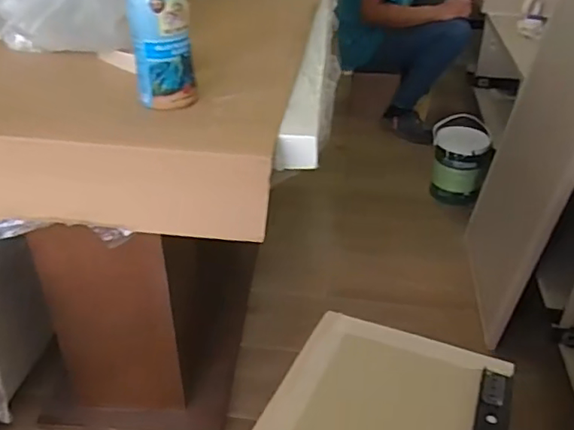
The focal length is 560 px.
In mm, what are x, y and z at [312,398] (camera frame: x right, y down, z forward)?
(20, 140, 431)

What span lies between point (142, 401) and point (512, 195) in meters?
0.95

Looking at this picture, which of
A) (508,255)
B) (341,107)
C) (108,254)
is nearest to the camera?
(108,254)

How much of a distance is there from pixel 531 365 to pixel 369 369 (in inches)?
34.05

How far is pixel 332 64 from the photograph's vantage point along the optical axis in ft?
2.78

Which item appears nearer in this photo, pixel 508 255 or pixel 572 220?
pixel 572 220

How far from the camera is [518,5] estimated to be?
1944mm

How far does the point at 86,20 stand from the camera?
2.155 ft

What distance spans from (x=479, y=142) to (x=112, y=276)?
1222 millimetres

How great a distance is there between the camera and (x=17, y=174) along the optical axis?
0.58m

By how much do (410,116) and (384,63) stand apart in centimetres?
23.6

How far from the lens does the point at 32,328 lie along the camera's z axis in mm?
1179

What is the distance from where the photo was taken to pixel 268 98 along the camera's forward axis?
0.64m

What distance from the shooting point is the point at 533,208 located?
119.1 centimetres

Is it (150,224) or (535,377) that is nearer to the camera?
(150,224)

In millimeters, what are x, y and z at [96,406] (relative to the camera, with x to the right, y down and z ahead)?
(-383, 385, 1150)

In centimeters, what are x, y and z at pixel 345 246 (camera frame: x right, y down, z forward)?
(21.5, 11.7, 205.8)

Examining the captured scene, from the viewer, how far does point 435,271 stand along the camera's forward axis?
5.810 ft

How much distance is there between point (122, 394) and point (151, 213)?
2.288 ft

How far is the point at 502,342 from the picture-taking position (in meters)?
1.27

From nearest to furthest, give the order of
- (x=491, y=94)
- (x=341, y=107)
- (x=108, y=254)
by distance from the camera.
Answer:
(x=108, y=254) < (x=491, y=94) < (x=341, y=107)

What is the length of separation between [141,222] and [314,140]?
0.20 m

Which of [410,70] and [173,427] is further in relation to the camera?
[410,70]
